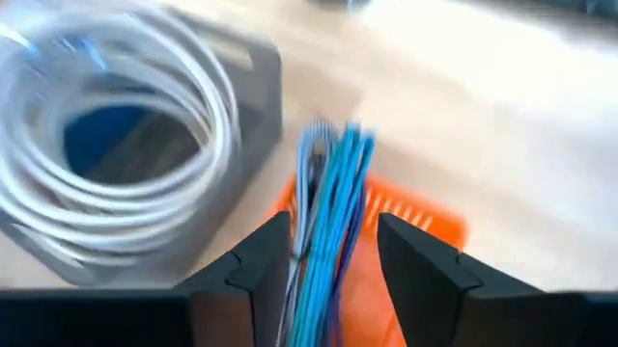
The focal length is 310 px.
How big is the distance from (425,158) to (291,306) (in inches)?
6.72

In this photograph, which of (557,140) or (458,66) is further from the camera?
(458,66)

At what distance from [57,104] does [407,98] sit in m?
0.28

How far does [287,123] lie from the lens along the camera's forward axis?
0.986ft

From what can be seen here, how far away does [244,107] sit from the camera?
0.30 meters

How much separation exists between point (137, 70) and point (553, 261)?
1.093ft

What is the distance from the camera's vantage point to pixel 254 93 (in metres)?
0.30

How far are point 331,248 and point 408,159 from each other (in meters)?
0.13

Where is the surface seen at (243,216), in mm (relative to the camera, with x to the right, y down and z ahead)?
(-53, 37, 261)

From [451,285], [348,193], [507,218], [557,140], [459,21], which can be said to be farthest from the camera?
[459,21]

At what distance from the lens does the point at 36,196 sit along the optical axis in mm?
176

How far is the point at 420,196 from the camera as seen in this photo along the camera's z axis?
259mm

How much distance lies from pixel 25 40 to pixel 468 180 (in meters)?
0.32

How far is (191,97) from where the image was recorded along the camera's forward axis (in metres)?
0.24

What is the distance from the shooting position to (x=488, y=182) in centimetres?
26.1

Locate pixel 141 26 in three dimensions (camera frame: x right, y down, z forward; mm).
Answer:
(-108, -95, 203)

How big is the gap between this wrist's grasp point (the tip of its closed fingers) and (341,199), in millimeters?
76

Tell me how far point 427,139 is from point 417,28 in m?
0.14

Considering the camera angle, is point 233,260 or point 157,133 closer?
point 233,260

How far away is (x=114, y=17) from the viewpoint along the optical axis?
19.6 cm

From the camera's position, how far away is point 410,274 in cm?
8.1

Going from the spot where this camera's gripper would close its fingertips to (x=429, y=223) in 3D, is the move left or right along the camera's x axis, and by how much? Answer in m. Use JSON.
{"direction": "right", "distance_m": 0.065}

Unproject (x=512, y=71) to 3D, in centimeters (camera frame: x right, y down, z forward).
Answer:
(20.4, -10.0, 31.1)

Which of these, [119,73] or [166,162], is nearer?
[119,73]

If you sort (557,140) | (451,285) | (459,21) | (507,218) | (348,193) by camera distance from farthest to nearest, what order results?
(459,21)
(557,140)
(507,218)
(348,193)
(451,285)

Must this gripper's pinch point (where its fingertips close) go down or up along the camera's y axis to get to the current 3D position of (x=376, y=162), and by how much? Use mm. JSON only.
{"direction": "up", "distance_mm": 27}

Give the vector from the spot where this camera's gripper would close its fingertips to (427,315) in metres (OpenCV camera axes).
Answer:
(0.017, 0.015, -0.036)
